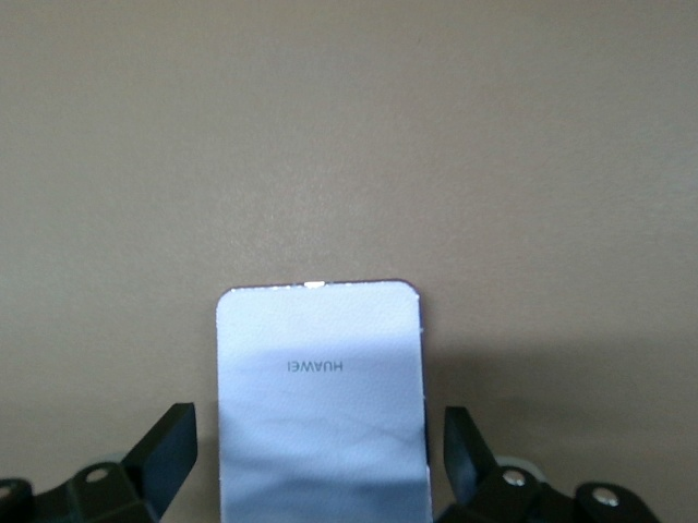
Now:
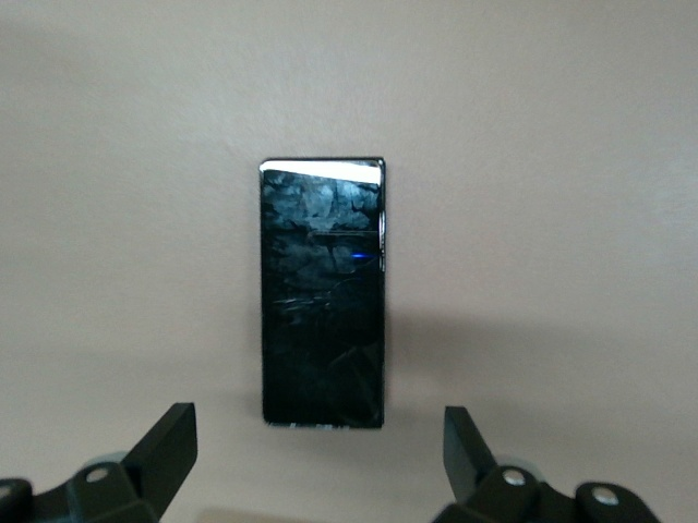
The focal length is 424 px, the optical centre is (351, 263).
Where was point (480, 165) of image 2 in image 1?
[491, 236]
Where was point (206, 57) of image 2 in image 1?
[73, 194]
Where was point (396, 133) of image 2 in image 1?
[353, 224]
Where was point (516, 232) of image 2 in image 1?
[581, 323]
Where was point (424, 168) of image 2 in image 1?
[409, 263]
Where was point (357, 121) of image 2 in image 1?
[293, 223]
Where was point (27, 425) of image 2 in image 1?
out of view
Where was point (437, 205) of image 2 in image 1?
[445, 313]
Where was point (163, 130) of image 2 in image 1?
[30, 307]
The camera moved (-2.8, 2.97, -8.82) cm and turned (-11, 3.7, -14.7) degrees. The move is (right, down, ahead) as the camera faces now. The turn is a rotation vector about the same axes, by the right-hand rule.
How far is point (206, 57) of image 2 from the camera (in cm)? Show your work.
Same point in image 1: (73, 194)
Lens distortion: small
Corrected for the turn = (73, 194) rotated by (11, -3.7, 14.7) degrees = (52, 20)
Parallax in x = 52 - 206 = -154 px
Pixels from centre = 52 - 351 = -299 px
Depth = (focal length * move right - pixels from centre * move ahead) / parallax = (424 * (-2.8) - (-299) * (-8.82)) / (-154) = (-1187.2 - 2637.18) / (-154) = -3824.38 / (-154) = 24.8 cm
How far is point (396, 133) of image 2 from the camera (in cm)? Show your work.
Same point in image 1: (353, 224)
Lens distortion: small
Corrected for the turn = (353, 224) rotated by (11, -3.7, 14.7) degrees = (346, 138)
Parallax in x = 346 - 396 = -50 px
Pixels from centre = 346 - 351 = -5 px
Depth = (focal length * move right - pixels from centre * move ahead) / parallax = (424 * (-2.8) - (-5) * (-8.82)) / (-50) = (-1187.2 - 44.1) / (-50) = -1231.3 / (-50) = 24.6 cm
